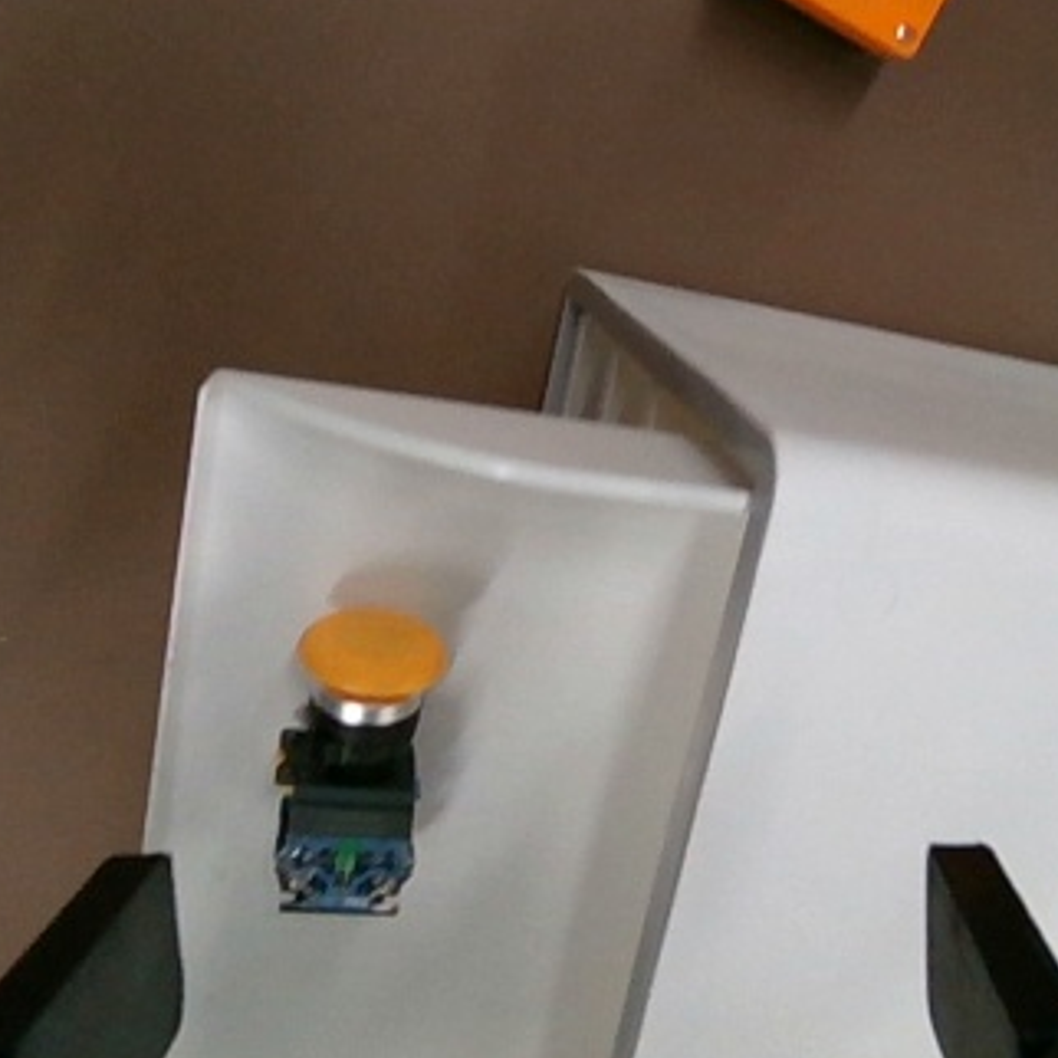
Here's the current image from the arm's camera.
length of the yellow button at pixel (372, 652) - 38 millimetres
